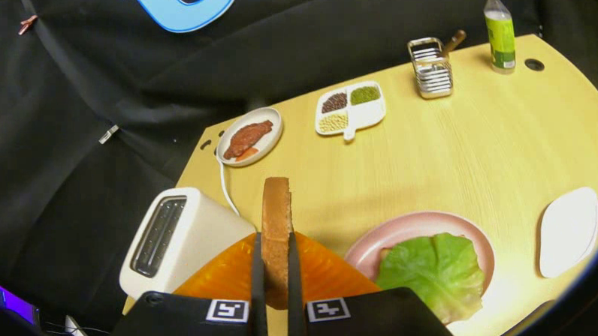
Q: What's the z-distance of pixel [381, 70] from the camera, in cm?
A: 61.3 cm
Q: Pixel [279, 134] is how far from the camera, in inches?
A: 22.8 in
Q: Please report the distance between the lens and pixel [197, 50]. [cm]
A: 60.1 cm
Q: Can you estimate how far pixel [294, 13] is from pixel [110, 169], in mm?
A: 939 mm
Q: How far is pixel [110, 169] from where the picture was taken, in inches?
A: 31.3 in
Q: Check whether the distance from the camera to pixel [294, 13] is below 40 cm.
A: nope
